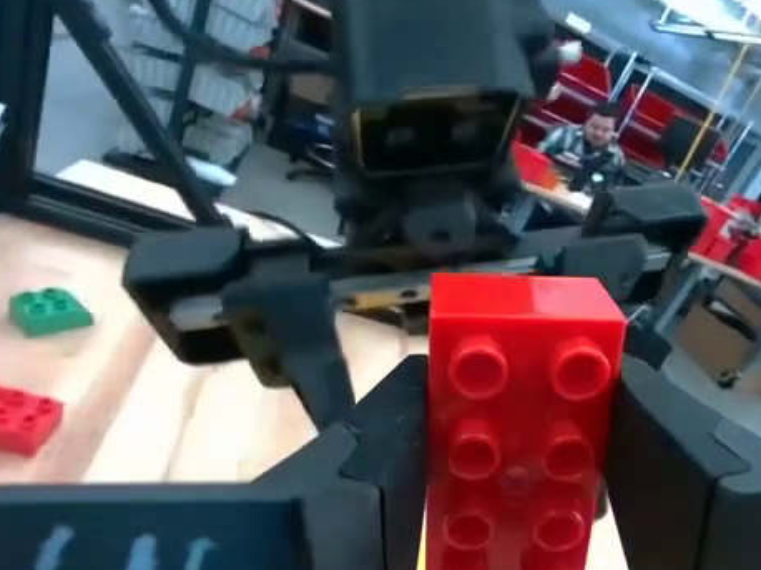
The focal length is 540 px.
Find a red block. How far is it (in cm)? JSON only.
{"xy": [527, 331], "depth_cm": 8.1}
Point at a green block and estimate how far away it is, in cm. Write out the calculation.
Position in the image: (47, 313)
Edges: (45, 289), (54, 333)
Size in pixels = sqrt((54 - 45)^2 + (333 - 289)^2) = 45 px
Physical size ≈ 3.6 cm
Depth = focal length * physical size / size in pixels = 540 * 3.6 / 45 = 43.2 cm
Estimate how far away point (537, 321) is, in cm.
8.1
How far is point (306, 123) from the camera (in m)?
3.299
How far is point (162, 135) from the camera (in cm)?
53.3
